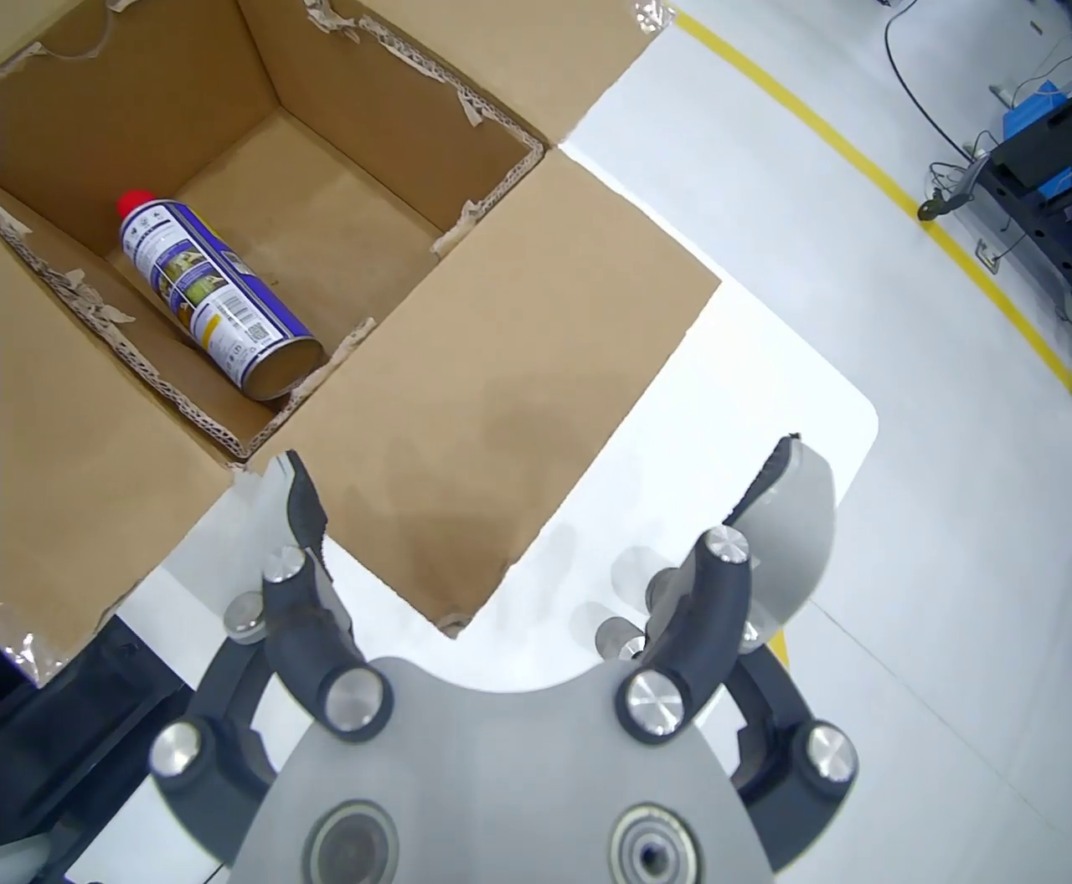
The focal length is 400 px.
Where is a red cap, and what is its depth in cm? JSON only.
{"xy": [131, 201], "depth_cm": 28.7}
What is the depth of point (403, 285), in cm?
35.8
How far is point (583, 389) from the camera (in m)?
0.192
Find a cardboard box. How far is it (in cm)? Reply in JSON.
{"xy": [347, 142], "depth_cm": 35.2}
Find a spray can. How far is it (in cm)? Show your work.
Pixel: (229, 311)
Opposite edges: (178, 319), (242, 261)
Span in the image = sqrt((242 - 178)**2 + (319 - 261)**2) = 86 px
Actual span ~ 6.1 cm
Depth = focal length * actual span / span in the image = 400 * 6.1 / 86 = 28.4 cm
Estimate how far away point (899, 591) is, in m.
1.027
